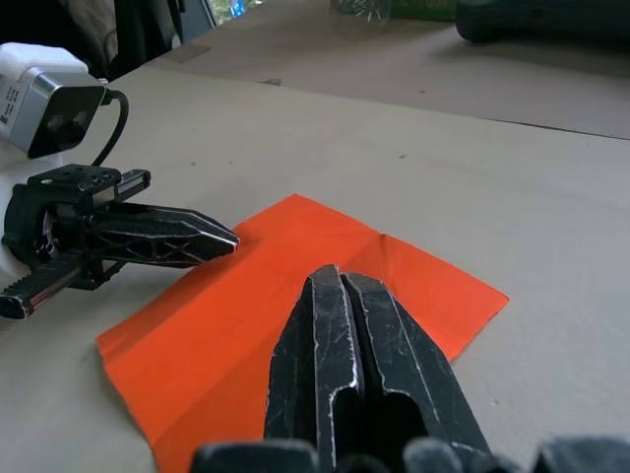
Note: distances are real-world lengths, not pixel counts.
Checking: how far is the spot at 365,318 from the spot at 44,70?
~0.189 meters
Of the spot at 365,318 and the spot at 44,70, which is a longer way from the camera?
the spot at 44,70
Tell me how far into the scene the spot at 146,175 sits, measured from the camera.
~0.241 meters
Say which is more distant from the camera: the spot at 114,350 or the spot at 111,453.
the spot at 114,350
